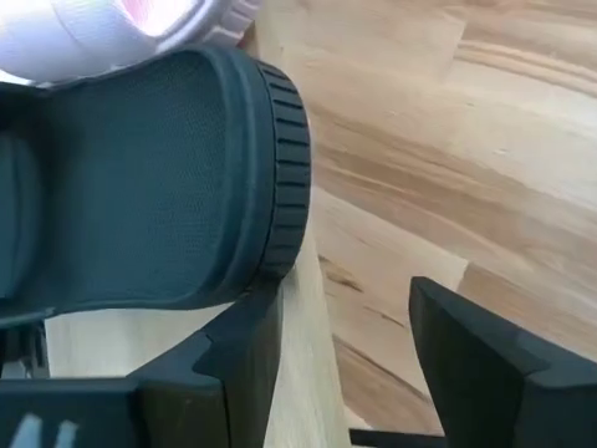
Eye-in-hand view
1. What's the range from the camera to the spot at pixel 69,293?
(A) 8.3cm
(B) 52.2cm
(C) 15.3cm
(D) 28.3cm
C
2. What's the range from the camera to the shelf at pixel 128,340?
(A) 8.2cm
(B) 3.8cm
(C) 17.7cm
C
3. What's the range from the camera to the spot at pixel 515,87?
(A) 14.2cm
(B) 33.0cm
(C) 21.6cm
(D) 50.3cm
C
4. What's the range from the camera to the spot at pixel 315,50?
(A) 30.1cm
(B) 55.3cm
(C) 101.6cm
A
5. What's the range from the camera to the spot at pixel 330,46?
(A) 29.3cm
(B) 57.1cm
A
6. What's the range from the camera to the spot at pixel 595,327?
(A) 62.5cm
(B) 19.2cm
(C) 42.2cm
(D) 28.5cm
B
